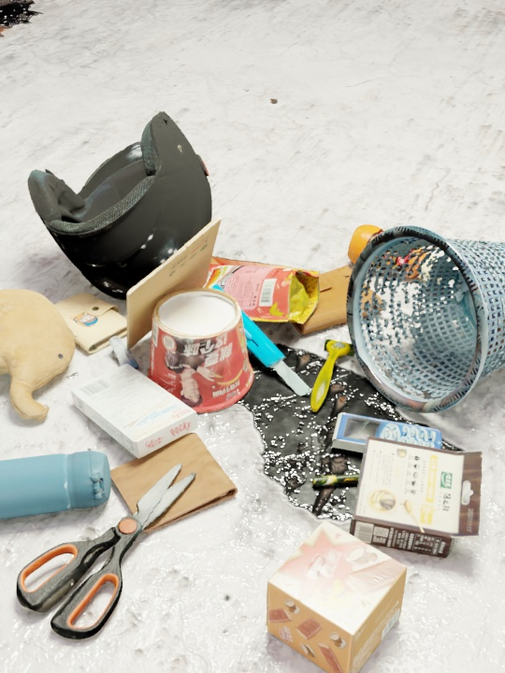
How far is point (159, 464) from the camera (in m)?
0.944
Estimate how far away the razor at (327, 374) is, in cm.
109.9
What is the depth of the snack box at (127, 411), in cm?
102.7
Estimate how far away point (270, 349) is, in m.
1.109
